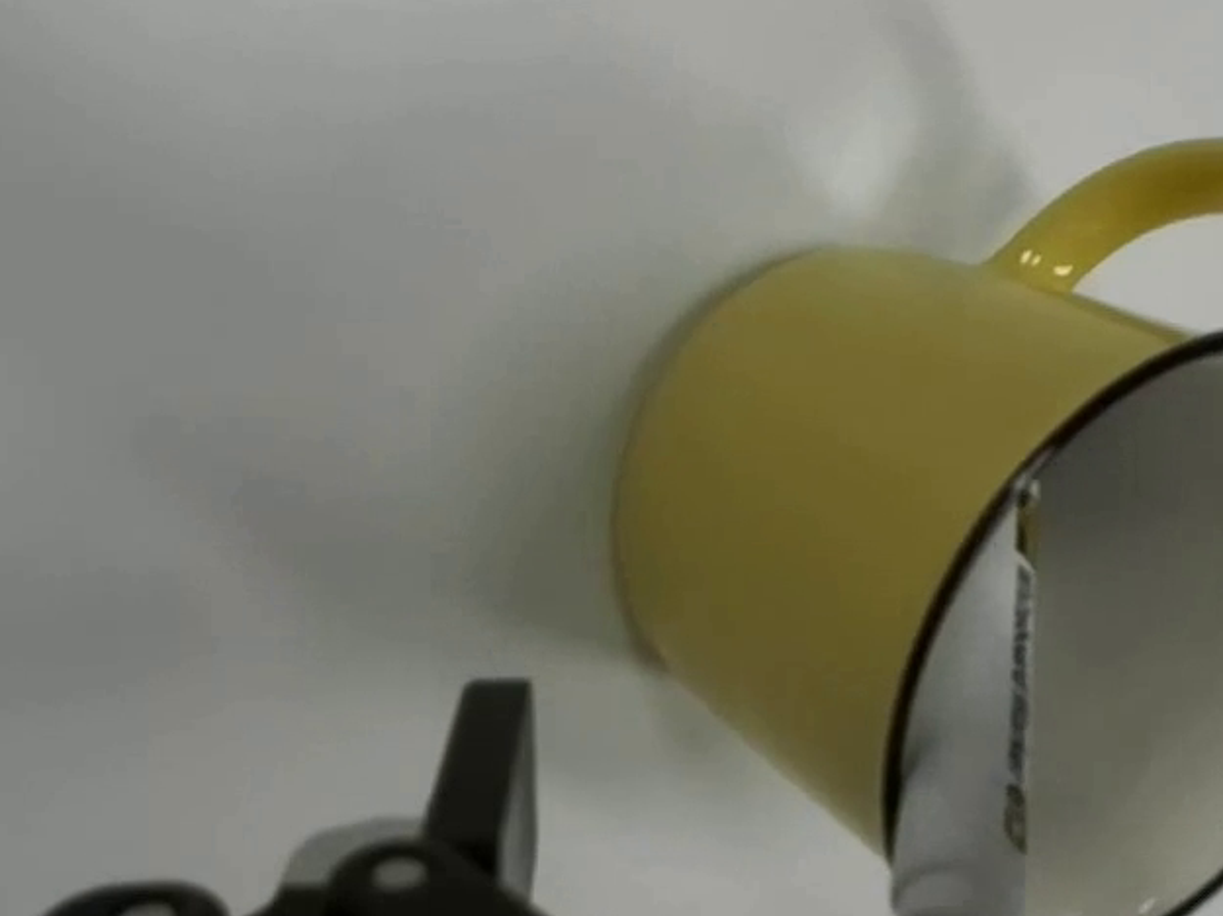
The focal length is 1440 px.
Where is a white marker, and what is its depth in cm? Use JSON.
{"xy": [957, 809], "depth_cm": 16.3}
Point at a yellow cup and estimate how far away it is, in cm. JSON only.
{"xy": [889, 384], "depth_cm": 19.1}
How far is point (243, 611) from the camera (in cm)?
21.9
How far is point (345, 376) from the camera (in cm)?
21.2
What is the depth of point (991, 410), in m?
0.175
